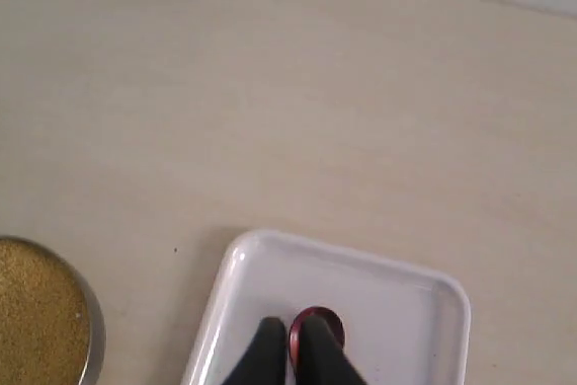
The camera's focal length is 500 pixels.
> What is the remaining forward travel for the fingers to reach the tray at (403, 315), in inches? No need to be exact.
Close to 10 in.
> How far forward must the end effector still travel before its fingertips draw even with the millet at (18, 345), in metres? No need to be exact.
Around 0.19 m forward.
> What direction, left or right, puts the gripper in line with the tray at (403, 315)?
Confirmed: right.
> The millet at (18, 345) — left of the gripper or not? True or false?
True.
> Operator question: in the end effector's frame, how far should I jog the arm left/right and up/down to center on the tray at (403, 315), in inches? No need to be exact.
You'd move 3 in right and 5 in down.
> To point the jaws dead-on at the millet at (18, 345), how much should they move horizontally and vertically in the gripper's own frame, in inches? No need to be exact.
Go 7 in left and 5 in down.
